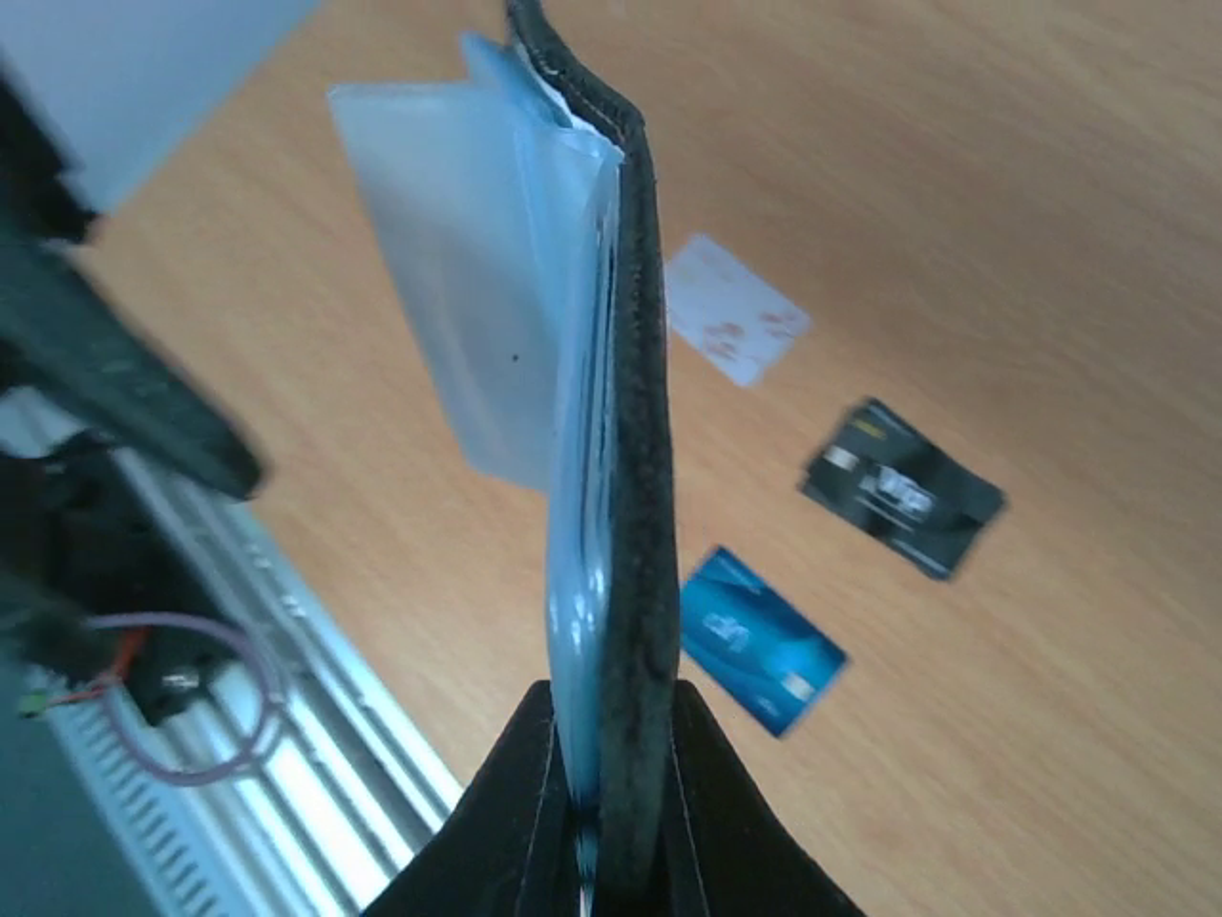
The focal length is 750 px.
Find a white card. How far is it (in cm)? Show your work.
Location: (722, 310)
Edge pixels: (695, 346), (754, 276)
Apparent size = √((754 - 695)² + (346 - 276)²) = 92 px
Actual size ≈ 5.2 cm
Distance = focal length · actual size / apparent size = 750 · 5.2 / 92 = 42.4 cm
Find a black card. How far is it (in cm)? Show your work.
Location: (881, 476)
Edge pixels: (831, 440), (970, 541)
Apparent size = √((970 - 831)² + (541 - 440)²) = 172 px
Actual size ≈ 8.2 cm
Distance = focal length · actual size / apparent size = 750 · 8.2 / 172 = 35.8 cm
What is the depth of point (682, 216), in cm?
44.2
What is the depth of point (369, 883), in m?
0.39
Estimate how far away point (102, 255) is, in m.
0.54
